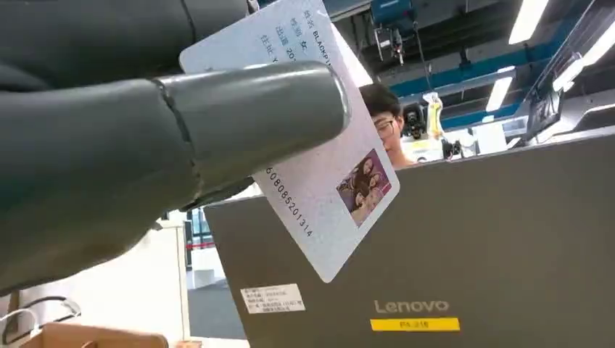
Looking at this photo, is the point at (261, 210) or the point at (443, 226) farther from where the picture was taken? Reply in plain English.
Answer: Given the point at (261, 210) and the point at (443, 226), the farther one from the lens is the point at (261, 210).
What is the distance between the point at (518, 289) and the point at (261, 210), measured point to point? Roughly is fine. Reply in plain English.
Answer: A string stretched from the point at (518, 289) to the point at (261, 210) would measure 9 inches.
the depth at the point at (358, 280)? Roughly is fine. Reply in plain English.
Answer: The point at (358, 280) sits 11 inches from the camera.
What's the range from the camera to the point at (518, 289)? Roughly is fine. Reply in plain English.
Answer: The camera depth at the point at (518, 289) is 10 inches.
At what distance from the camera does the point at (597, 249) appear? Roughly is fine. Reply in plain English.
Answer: The range from the camera to the point at (597, 249) is 9 inches.
